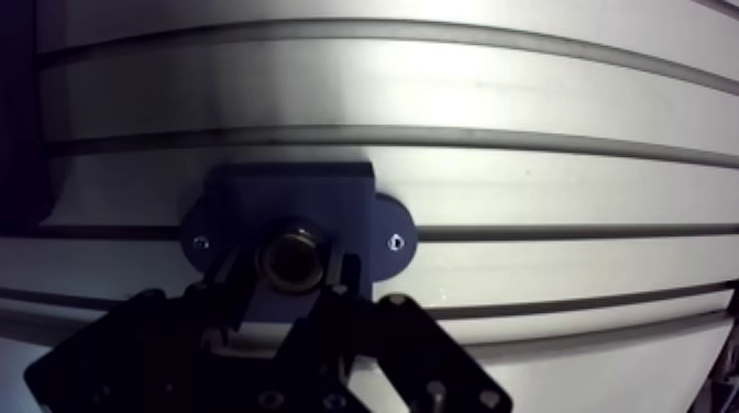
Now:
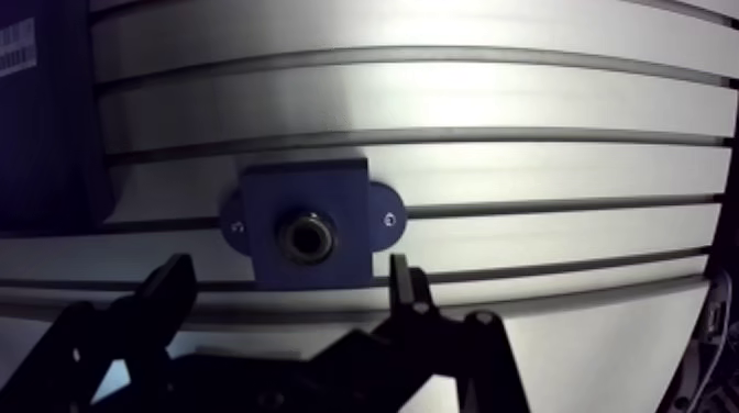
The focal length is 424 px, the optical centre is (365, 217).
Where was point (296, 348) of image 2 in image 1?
hidden
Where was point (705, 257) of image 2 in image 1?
[730, 292]
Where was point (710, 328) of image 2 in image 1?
[728, 368]
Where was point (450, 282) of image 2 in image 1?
[459, 319]
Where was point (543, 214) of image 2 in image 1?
[572, 241]
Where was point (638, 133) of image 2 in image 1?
[679, 151]
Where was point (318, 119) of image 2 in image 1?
[305, 108]
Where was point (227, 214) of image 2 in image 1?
[189, 224]
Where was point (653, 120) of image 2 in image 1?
[697, 137]
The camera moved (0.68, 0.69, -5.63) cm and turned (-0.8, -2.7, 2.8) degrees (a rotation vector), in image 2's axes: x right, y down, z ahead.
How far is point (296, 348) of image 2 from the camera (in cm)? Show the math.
Match in image 1: hidden, so can't triangulate
Depth ≈ 30.0 cm
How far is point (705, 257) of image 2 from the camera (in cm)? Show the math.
Match in image 1: (730, 292)
Lens distortion: too large to triangulate
Depth ≈ 28.9 cm
